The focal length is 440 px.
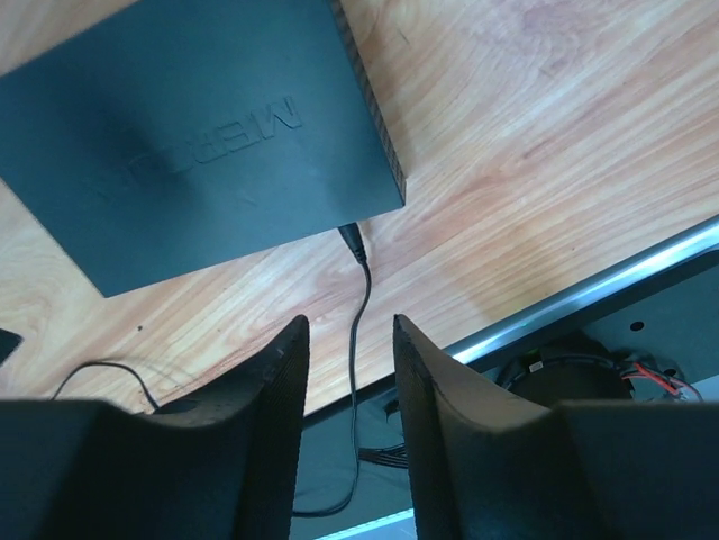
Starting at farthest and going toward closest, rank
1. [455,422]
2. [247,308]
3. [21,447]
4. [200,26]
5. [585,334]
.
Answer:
[247,308] → [585,334] → [200,26] → [455,422] → [21,447]

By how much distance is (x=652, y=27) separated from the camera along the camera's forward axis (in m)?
0.150

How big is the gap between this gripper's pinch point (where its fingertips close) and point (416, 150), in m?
0.082

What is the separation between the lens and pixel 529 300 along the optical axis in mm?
222

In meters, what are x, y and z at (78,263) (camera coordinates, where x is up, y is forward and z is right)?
(0.002, 0.206, -0.132)

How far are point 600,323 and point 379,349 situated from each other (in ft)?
0.382

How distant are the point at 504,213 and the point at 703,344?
0.127 metres

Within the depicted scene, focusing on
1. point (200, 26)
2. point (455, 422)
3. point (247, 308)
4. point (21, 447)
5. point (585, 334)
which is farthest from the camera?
point (247, 308)

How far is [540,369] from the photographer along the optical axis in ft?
0.703

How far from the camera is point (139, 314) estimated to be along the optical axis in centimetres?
25.6

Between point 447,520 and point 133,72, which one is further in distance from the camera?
point 133,72

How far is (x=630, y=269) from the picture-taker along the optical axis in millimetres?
206

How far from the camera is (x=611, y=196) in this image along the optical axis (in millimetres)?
186

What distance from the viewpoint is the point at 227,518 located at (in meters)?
0.064

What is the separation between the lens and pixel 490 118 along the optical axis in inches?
6.80

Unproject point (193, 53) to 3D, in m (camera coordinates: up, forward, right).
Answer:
(0.073, 0.146, -0.055)

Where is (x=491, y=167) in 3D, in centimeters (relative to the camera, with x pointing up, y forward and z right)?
(4.3, 18.4, 5.8)

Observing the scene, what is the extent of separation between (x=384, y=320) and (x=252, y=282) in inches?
2.93

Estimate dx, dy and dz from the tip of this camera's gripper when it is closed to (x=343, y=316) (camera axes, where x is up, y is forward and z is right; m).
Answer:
(-0.006, 0.092, -0.005)

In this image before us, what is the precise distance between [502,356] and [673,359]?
0.087 m

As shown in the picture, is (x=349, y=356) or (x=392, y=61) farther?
(x=349, y=356)

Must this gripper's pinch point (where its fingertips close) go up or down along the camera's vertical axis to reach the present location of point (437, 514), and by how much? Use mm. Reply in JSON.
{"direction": "down", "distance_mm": 24}

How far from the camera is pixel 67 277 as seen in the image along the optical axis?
246 millimetres

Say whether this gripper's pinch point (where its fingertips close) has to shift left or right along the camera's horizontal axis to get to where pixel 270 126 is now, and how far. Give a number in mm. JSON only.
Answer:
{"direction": "left", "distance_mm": 30}

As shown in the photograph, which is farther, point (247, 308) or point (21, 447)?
point (247, 308)

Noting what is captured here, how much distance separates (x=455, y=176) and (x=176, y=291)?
0.162 meters

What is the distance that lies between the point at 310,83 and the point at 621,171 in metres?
0.132
